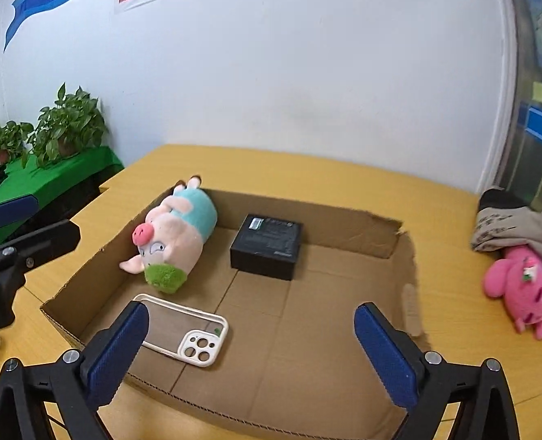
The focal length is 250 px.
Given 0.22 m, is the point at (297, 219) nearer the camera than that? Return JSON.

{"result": false}

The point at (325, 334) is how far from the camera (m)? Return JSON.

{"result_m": 0.300}

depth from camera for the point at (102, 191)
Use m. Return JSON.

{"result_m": 0.634}

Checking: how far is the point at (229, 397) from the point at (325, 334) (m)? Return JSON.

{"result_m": 0.147}

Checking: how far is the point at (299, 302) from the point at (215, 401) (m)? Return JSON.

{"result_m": 0.181}

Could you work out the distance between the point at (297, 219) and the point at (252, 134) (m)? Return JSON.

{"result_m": 0.530}

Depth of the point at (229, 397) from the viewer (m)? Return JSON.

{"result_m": 0.223}

